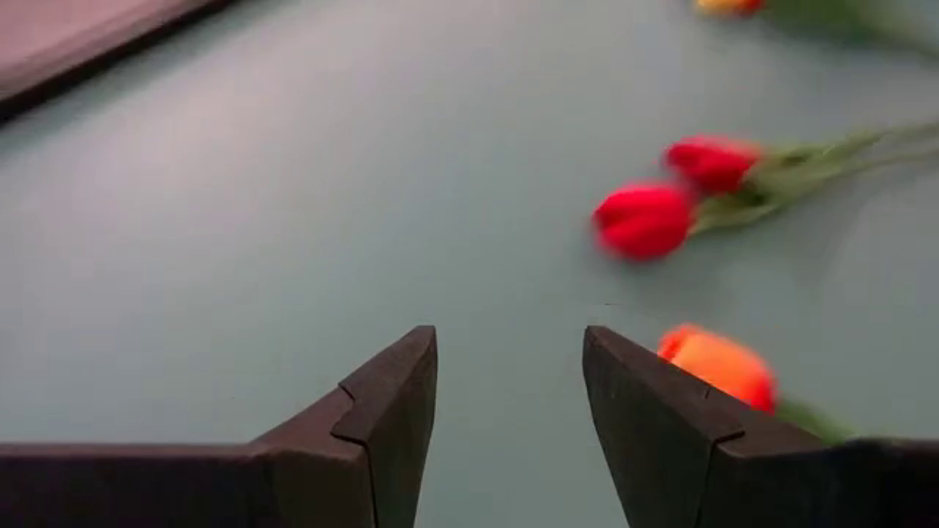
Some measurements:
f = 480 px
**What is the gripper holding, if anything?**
The gripper isn't holding anything; its jaws are open with nothing between them.

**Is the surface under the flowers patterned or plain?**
Plain

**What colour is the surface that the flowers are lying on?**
Greyish green

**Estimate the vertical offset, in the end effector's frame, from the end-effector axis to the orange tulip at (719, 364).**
39 mm down in the wrist view.

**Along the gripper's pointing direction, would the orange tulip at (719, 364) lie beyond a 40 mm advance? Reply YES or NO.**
YES

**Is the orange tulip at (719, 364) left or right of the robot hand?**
It's right for the orange tulip at (719, 364).

